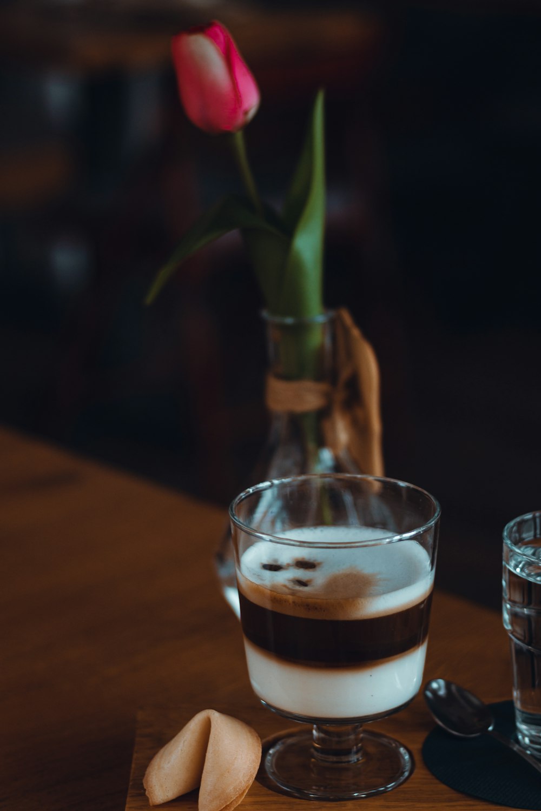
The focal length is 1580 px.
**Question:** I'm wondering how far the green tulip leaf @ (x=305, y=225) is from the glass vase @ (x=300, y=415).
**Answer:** 0.082m

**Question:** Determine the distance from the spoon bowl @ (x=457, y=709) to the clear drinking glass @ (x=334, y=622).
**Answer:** 0.087m

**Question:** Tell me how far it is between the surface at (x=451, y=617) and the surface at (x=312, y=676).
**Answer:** 0.166m

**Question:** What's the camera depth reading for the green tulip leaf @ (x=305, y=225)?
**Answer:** 0.651m

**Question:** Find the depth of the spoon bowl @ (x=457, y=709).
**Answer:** 0.599m

